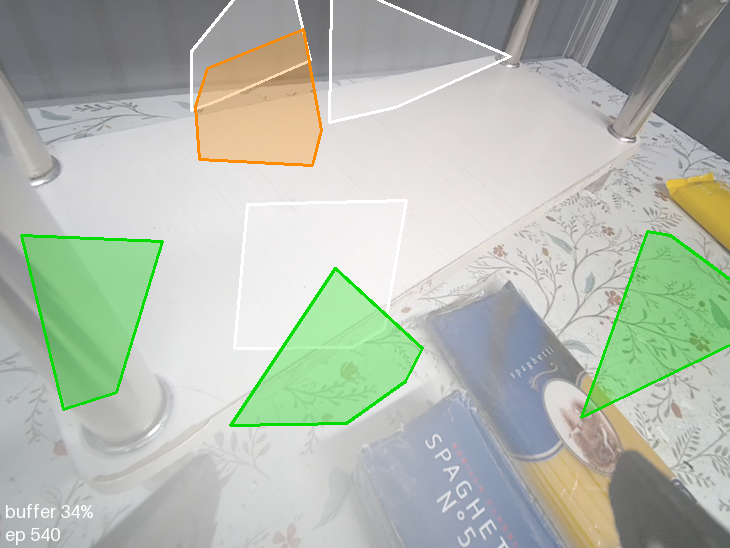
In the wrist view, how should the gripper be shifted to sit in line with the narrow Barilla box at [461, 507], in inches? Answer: 0.9 in to the right, 3.7 in down
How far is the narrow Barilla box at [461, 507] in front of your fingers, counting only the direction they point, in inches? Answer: ~2.0 in
